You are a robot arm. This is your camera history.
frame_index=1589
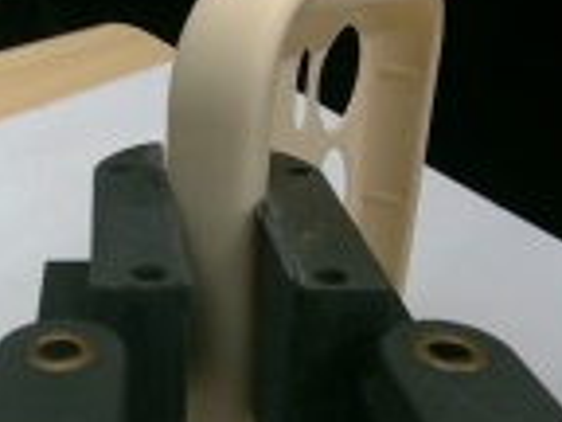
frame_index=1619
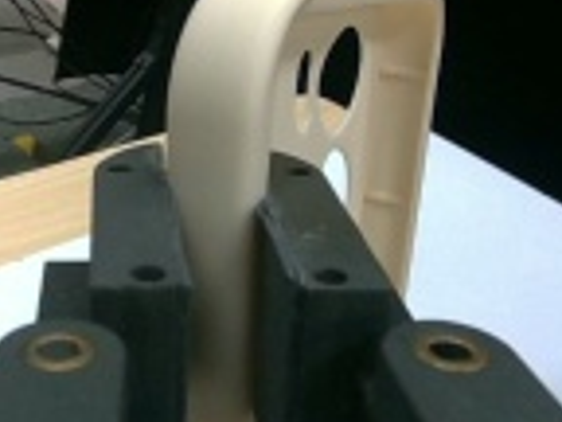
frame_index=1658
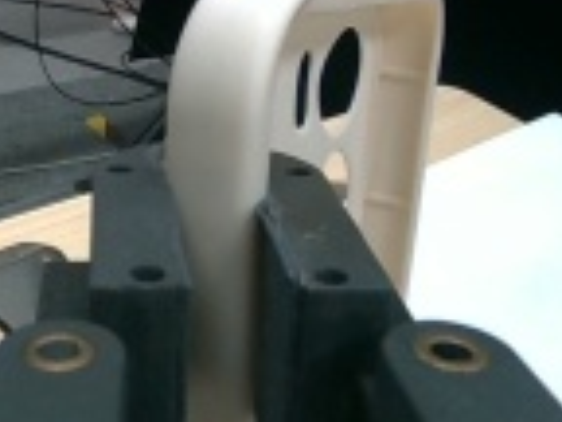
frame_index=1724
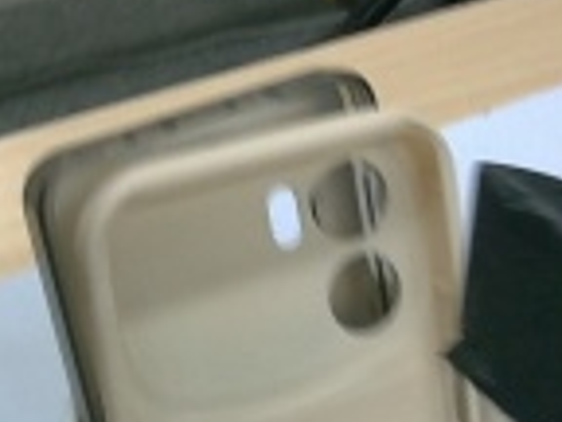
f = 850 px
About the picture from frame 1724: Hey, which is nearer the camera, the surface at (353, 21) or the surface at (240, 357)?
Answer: the surface at (240, 357)
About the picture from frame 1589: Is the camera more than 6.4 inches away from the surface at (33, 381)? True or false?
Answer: false
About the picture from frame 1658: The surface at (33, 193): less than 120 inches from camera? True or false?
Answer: true
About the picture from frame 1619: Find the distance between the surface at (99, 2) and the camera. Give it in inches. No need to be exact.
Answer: 62 inches
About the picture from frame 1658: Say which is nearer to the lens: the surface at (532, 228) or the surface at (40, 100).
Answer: the surface at (532, 228)
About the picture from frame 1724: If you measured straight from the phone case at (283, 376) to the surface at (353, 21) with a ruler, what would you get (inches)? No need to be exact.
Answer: 57 inches
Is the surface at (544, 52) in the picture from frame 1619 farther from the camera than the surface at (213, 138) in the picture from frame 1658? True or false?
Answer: true
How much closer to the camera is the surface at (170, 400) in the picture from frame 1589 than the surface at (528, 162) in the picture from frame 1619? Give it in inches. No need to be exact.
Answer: 45 inches
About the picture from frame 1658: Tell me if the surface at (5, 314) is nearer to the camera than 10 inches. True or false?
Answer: true
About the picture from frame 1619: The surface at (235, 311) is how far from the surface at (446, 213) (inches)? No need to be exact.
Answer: 21 inches
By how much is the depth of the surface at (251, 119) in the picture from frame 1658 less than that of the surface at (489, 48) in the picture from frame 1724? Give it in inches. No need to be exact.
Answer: 16 inches
